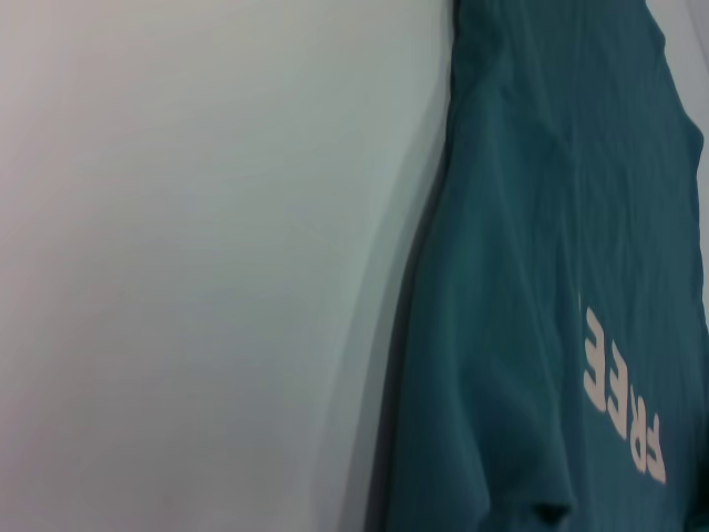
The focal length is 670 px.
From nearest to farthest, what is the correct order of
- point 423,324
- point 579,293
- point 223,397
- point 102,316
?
point 102,316 → point 223,397 → point 423,324 → point 579,293

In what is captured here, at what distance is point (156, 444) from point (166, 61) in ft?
0.303

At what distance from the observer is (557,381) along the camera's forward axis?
32.6cm

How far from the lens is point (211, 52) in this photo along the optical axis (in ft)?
0.597

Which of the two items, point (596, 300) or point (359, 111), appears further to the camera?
point (596, 300)

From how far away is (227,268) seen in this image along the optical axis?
17.4 centimetres

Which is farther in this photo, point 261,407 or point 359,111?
point 359,111

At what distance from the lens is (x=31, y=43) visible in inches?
5.51

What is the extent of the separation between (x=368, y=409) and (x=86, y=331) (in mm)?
101

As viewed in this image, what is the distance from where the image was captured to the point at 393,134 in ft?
0.830

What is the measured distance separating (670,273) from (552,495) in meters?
0.396

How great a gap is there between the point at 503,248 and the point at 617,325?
0.182 m

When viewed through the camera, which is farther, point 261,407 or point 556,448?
point 556,448

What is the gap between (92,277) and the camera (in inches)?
5.64

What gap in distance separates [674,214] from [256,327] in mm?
580

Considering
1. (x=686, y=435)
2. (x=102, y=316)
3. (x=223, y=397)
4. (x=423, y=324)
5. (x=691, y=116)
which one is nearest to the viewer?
(x=102, y=316)

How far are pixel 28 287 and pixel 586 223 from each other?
0.353 metres

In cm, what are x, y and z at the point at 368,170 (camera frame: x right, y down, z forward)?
(0.7, -3.5, 23.5)

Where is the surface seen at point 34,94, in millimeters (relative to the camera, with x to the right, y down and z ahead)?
(-64, -36, 139)

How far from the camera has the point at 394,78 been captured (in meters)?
0.261

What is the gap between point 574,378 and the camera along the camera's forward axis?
13.44 inches

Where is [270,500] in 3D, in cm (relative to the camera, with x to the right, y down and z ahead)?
(-2.0, 5.9, 17.5)

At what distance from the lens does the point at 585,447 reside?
336 mm
